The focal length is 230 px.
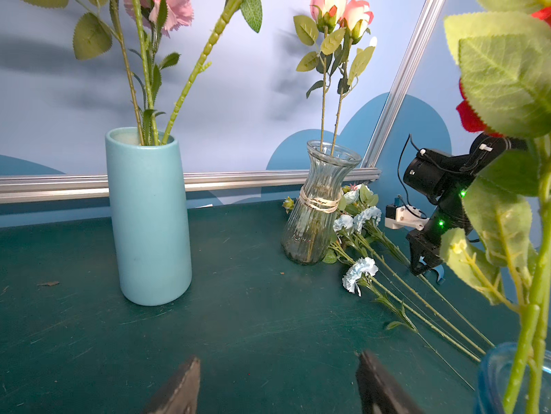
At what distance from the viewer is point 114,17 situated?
0.850 ft

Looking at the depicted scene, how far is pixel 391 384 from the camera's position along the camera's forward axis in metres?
0.069

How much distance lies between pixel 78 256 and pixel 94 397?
0.706 ft

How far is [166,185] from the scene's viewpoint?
258 millimetres

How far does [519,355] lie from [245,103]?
0.523 meters

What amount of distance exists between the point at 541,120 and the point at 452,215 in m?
0.294

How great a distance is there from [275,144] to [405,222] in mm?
344

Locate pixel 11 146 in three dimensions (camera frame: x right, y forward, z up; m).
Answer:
(-0.406, 0.368, 0.087)

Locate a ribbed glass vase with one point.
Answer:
(314,215)

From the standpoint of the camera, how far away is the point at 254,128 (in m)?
0.551

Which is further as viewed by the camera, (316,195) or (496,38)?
(316,195)

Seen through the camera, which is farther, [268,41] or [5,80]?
[268,41]

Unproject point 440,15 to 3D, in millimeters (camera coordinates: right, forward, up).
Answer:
(415, 603, 446)

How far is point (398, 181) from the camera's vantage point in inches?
28.98

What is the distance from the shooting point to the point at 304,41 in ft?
1.441

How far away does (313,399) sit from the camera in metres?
0.265

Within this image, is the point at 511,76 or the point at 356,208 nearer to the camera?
the point at 511,76

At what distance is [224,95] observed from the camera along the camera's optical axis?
1.594ft
